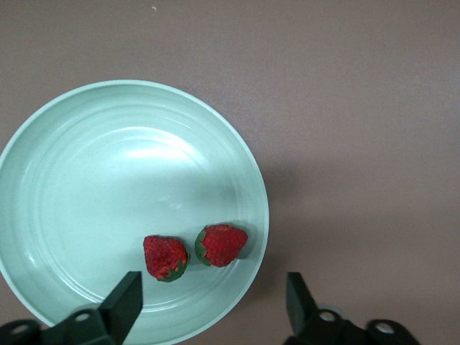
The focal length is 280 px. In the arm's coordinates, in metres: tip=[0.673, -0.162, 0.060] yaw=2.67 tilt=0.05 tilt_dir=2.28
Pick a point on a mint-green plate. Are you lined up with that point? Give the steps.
Mint-green plate: at (120, 162)
Spot straight below the gripper: (215, 257)
Offset right in the picture ≈ -0.071 m
Offset up in the picture ≈ 0.068 m
Picture right, in the arm's axes = (cos(yaw), sin(yaw)) = (cos(2.67), sin(2.67)) = (-0.891, 0.454)
Picture up, in the arm's axes = (-sin(yaw), cos(yaw)) = (-0.454, -0.891)
Move = offset right × picture right + offset up × picture up = -0.071 × (-0.891, 0.454) + 0.068 × (-0.454, -0.891) = (0.032, -0.093) m
New position = tip + move = (0.673, -0.162) + (0.032, -0.093) = (0.705, -0.255) m
Length of the move = √(0.032² + (-0.093)²) = 0.098 m
Lined up (within 0.02 m)? 0.098 ≥ 0.02, so no
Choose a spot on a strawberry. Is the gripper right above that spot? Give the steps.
Strawberry: at (219, 242)
Spot straight below the gripper: (215, 257)
Offset right in the picture ≈ 0.003 m
Offset up in the picture ≈ 0.011 m
Picture right, in the arm's axes = (cos(yaw), sin(yaw)) = (cos(2.67), sin(2.67)) = (-0.891, 0.454)
Picture up, in the arm's axes = (-sin(yaw), cos(yaw)) = (-0.454, -0.891)
Move = offset right × picture right + offset up × picture up = 0.003 × (-0.891, 0.454) + 0.011 × (-0.454, -0.891) = (-0.008, -0.008) m
New position = tip + move = (0.673, -0.162) + (-0.008, -0.008) = (0.665, -0.170) m
Length of the move = √((-0.008)² + (-0.008)²) = 0.011 m
Lined up (within 0.02 m)? 0.011 < 0.02, so yes
